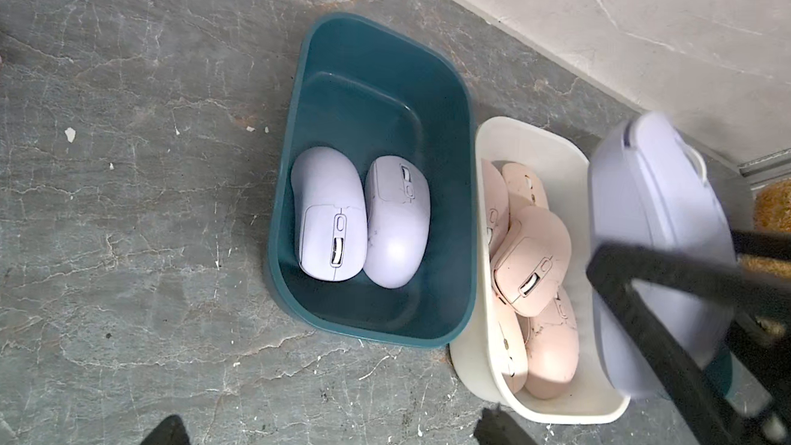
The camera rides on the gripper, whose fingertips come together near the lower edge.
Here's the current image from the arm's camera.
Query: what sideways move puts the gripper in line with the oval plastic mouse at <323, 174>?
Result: 0.4 inches to the left
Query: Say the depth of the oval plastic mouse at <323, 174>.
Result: 12.7 inches
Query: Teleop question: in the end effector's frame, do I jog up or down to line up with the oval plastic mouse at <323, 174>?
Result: down
